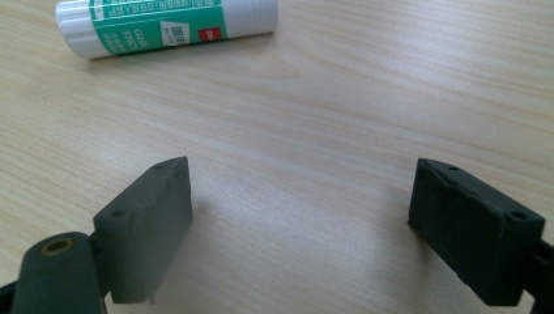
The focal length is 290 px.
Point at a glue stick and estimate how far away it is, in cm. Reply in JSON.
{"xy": [166, 24], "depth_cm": 12.8}
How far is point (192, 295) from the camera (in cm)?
9.1
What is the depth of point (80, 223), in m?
0.102
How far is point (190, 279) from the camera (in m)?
0.093
